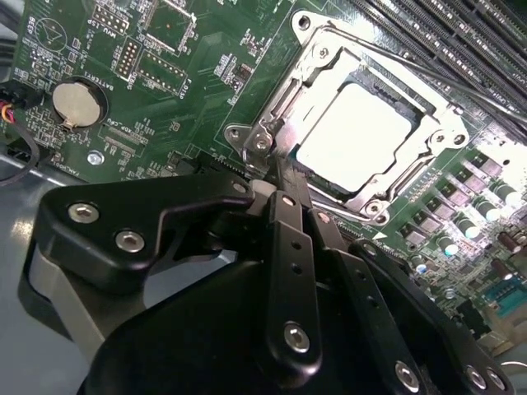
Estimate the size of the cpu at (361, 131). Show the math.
Physical size ≈ 4.4 cm
Edge pixels: (328, 180), (383, 100)
Size in pixels = √((383 - 328)² + (180 - 100)²) = 97 px
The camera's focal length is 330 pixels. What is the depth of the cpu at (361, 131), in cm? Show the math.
Distance from the camera = focal length · physical size / size in pixels = 330 · 4.4 / 97 = 15.0 cm
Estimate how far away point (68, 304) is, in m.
0.068
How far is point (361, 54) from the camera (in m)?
0.136
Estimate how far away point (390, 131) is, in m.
0.151
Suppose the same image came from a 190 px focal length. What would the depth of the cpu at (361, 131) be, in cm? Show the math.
Distance from the camera = focal length · physical size / size in pixels = 190 · 4.4 / 97 = 8.6 cm
